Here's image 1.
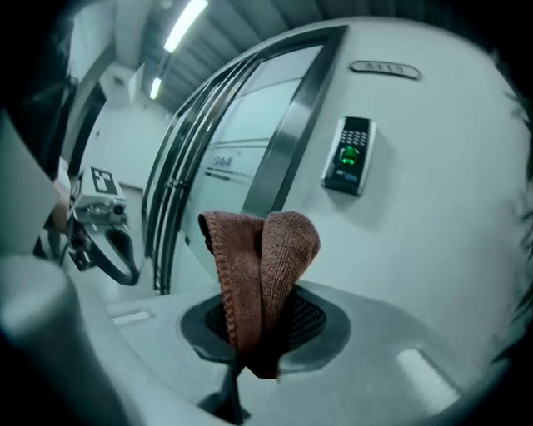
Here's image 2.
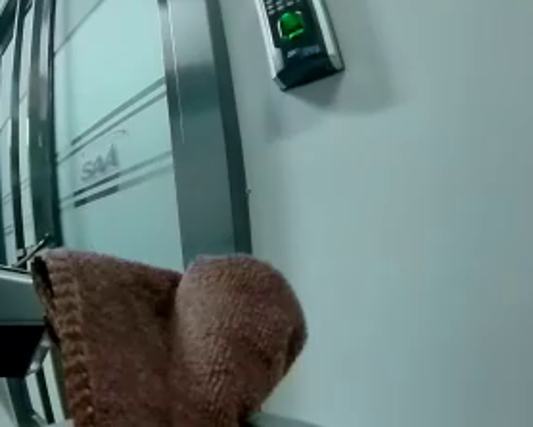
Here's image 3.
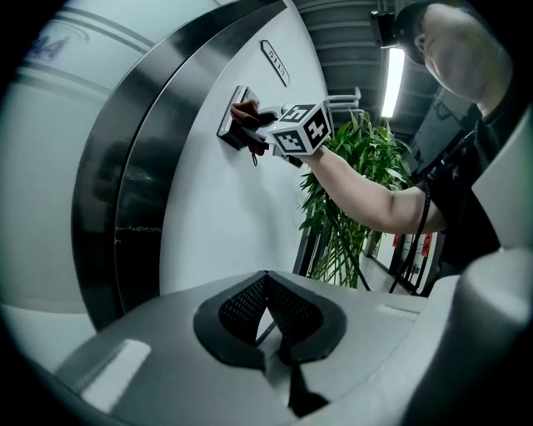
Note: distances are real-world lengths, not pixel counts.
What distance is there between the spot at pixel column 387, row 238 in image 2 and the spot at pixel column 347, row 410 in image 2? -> The distance separating the spot at pixel column 387, row 238 in image 2 and the spot at pixel column 347, row 410 in image 2 is roughly 22.6cm.
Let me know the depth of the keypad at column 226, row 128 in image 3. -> The keypad at column 226, row 128 in image 3 has a depth from the camera of 26.2cm.
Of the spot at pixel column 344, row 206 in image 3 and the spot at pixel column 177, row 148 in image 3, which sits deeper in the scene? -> Of the spot at pixel column 344, row 206 in image 3 and the spot at pixel column 177, row 148 in image 3, the one farther from the camera is the spot at pixel column 344, row 206 in image 3.
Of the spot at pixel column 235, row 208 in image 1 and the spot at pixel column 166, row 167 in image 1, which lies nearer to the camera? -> Looking at the spot at pixel column 235, row 208 in image 1 and the spot at pixel column 166, row 167 in image 1, the camera sits closer to the spot at pixel column 235, row 208 in image 1.
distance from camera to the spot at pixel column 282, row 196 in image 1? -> The spot at pixel column 282, row 196 in image 1 appears at a camera distance of 29.8cm.
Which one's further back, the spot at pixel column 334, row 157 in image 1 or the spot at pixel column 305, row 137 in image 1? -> Depth comparison of the spot at pixel column 334, row 157 in image 1 and the spot at pixel column 305, row 137 in image 1: the farther is the spot at pixel column 305, row 137 in image 1.
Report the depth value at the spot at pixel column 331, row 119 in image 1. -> The image puts the spot at pixel column 331, row 119 in image 1 at a depth of 27.5cm.
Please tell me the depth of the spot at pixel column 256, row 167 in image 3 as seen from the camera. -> The spot at pixel column 256, row 167 in image 3 lies at roughly 42.4cm from the camera.
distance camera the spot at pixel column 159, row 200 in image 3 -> From the lens, the spot at pixel column 159, row 200 in image 3 is about 17.6cm away.
